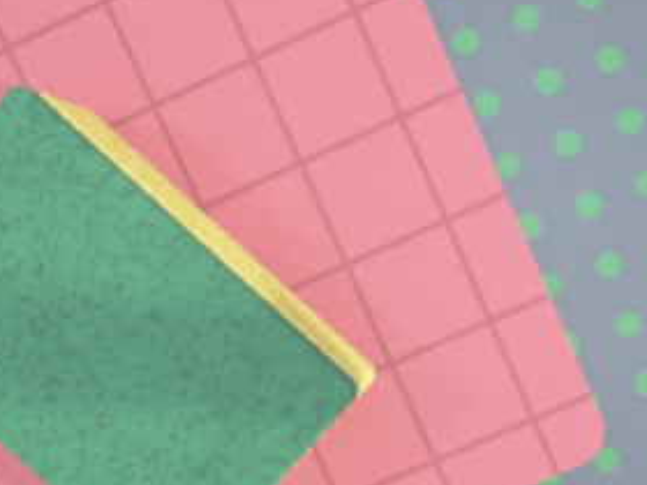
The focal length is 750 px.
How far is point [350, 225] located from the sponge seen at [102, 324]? I get 0.066 m.
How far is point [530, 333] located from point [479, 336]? I get 0.014 m.
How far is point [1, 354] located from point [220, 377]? I get 0.052 m.
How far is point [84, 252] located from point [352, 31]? I get 0.087 m.
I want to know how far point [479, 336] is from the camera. About 0.198 m.
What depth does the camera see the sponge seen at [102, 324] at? I'd estimate 0.186 m.
